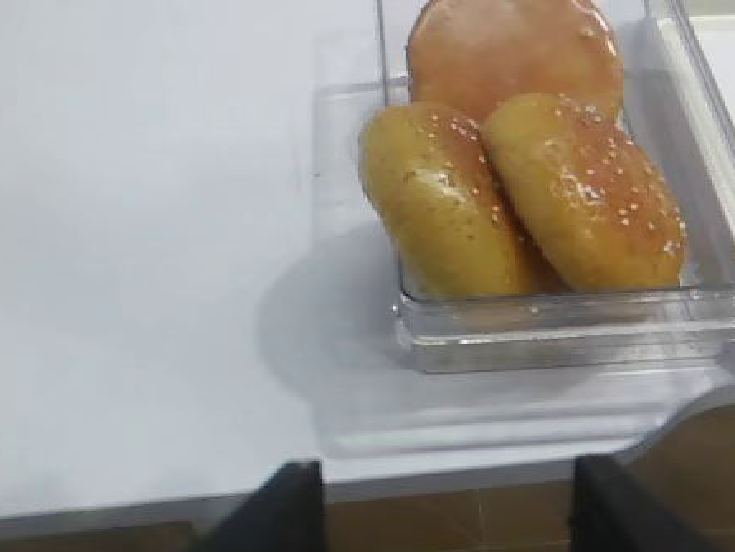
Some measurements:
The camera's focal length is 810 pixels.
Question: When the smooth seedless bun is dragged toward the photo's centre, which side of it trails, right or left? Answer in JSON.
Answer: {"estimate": "right"}

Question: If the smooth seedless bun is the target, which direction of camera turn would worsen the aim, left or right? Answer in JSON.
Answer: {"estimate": "left"}

